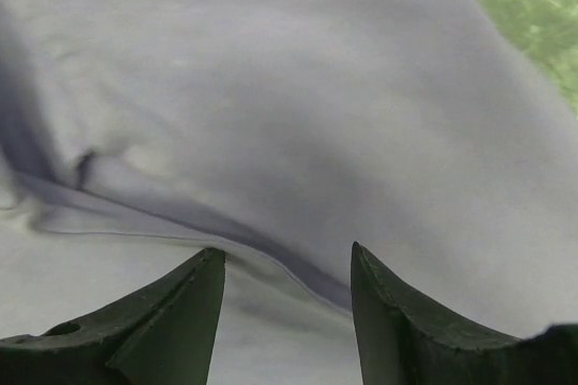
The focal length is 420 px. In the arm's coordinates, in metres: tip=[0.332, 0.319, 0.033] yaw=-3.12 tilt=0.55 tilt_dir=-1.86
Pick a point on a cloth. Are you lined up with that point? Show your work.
Cloth: at (282, 107)
Going straight down, the gripper lands at: (282, 243)
Error right in the image ≈ 0.001 m
Error up in the image ≈ 0.051 m
Image right, in the arm's axes = (cos(yaw), sin(yaw)) = (cos(-3.12), sin(-3.12)) = (-1.000, -0.022)
Image up, in the arm's axes = (-sin(yaw), cos(yaw)) = (0.022, -1.000)
Move = error right × image right + error up × image up = 0.001 × (-1.000, -0.022) + 0.051 × (0.022, -1.000) = (0.000, -0.051) m
Target = tip + move = (0.332, 0.319) + (0.000, -0.051) = (0.332, 0.268) m
Length of the move = √(0.000² + (-0.051)²) = 0.051 m
Lined up (within 0.02 m)? 0.051 ≥ 0.02, so no
